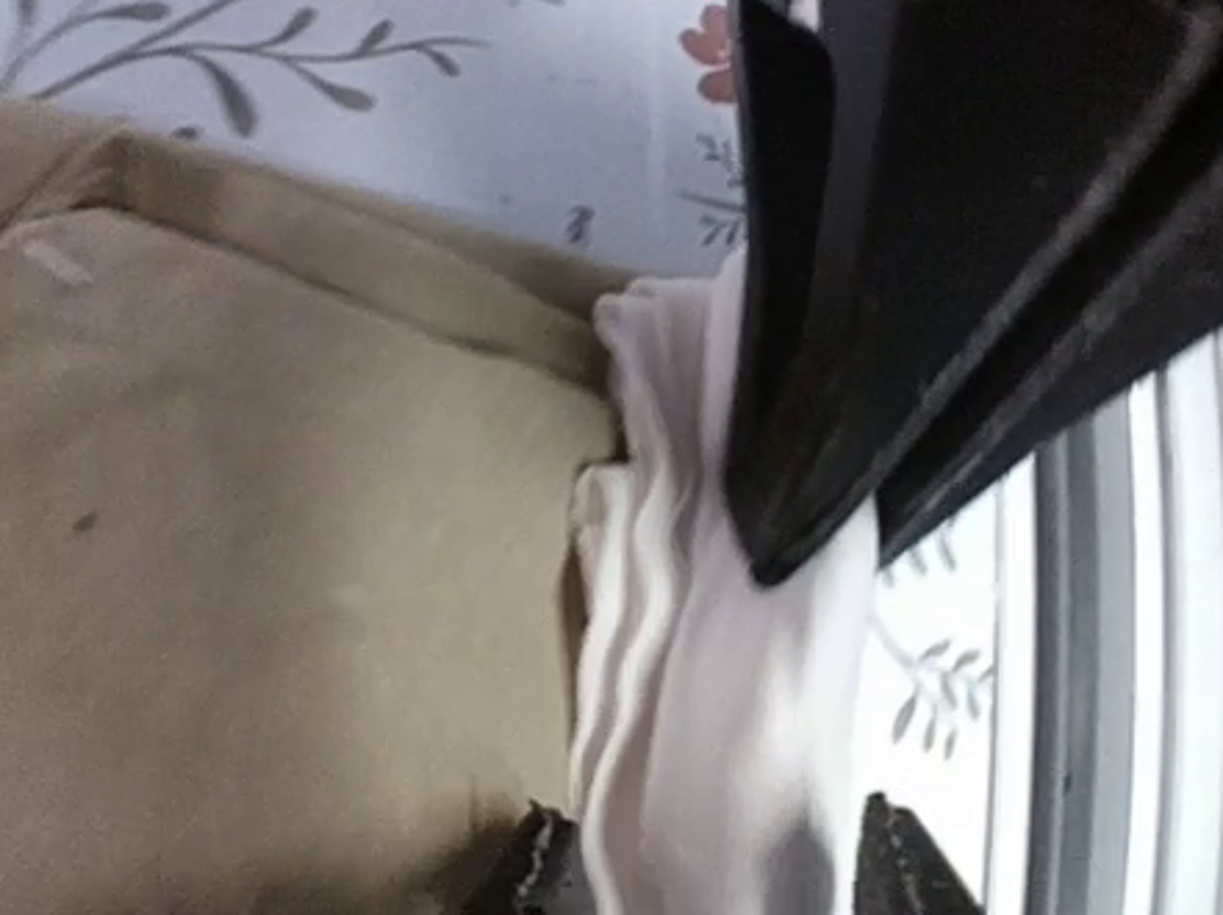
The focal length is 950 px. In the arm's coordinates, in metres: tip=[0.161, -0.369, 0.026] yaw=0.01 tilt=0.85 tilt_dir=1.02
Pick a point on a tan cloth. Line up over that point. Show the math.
Tan cloth: at (217, 439)
Spot straight below the gripper: (722, 847)
Gap right in the picture ≈ -0.053 m
Gap up in the picture ≈ 0.042 m
Picture right, in the arm's axes = (cos(yaw), sin(yaw)) = (cos(0.01), sin(0.01)) = (1.000, 0.010)
Picture up, in the arm's axes = (-sin(yaw), cos(yaw)) = (-0.010, 1.000)
Move = gap right · picture right + gap up · picture up = -0.053 · (1.000, 0.010) + 0.042 · (-0.010, 1.000) = (-0.053, 0.041) m
Goal = tip + move = (0.161, -0.369) + (-0.053, 0.041) = (0.108, -0.328) m
Distance to move = √((-0.053)² + 0.041²) = 0.067 m
Lined up before the move (within 0.02 m)? 0.067 ≥ 0.02, so no
